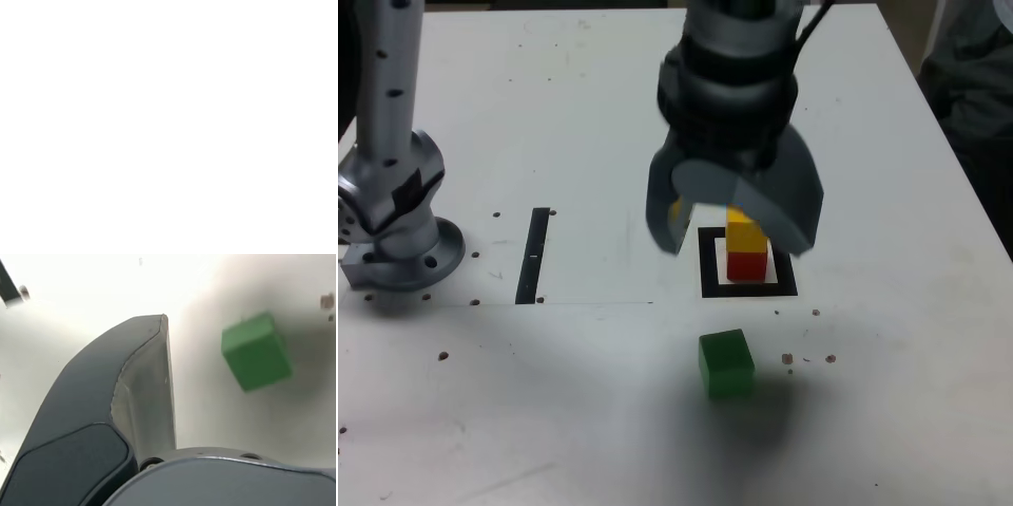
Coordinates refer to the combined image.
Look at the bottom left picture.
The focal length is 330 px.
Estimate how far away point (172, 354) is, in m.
0.294
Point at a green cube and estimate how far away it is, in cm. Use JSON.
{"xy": [257, 351], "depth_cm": 23.4}
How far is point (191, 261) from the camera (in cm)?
25.3
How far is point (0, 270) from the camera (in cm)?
28.5
